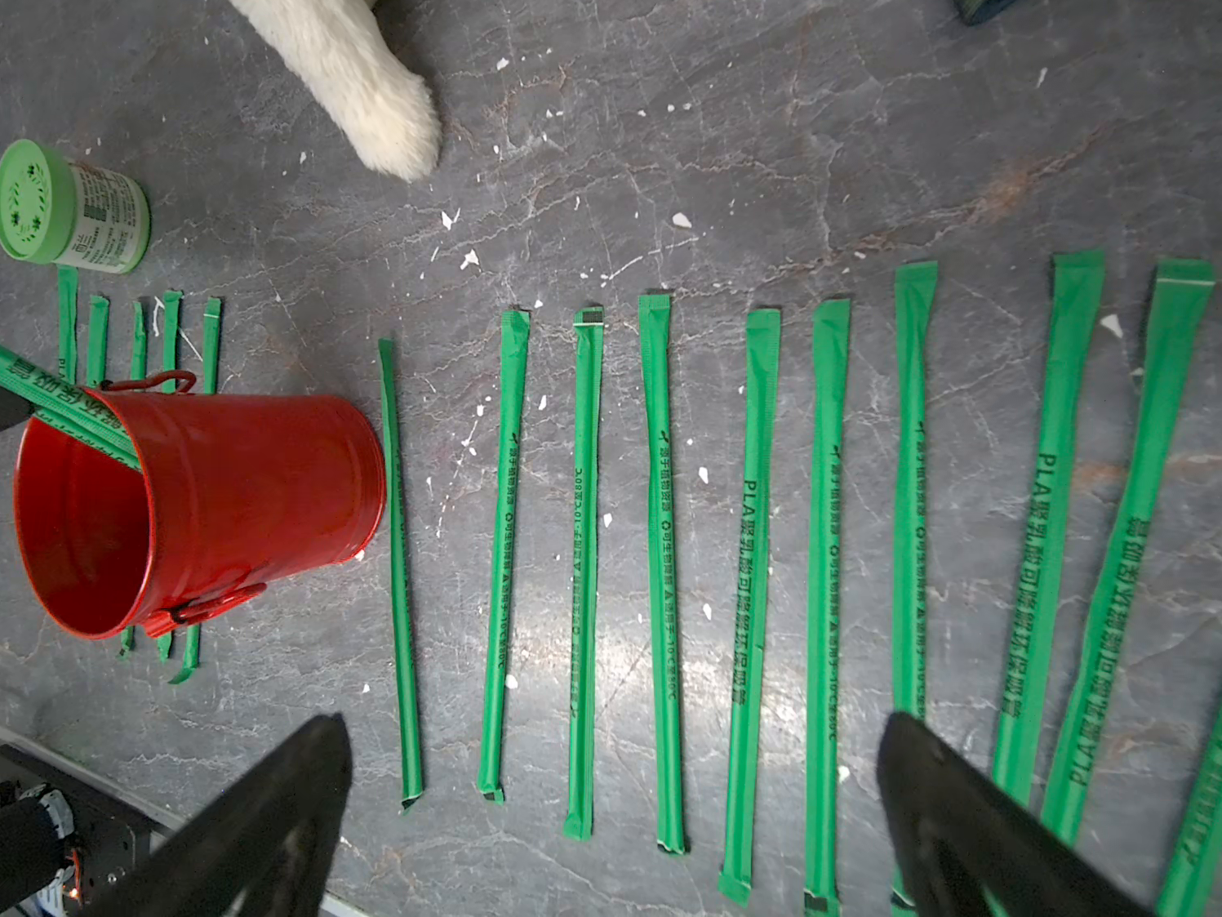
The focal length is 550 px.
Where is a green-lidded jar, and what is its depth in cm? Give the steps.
Pixel: (67, 209)
Edge pixels: (52, 263), (87, 165)
Apparent size = sqrt((87 - 52)^2 + (263 - 165)^2) = 104 px
Physical size: about 6.1 cm
Depth = focal length * physical size / apparent size = 550 * 6.1 / 104 = 32.3 cm
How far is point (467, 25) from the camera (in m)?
0.277
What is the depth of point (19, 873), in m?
0.383
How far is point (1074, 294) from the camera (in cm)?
19.0
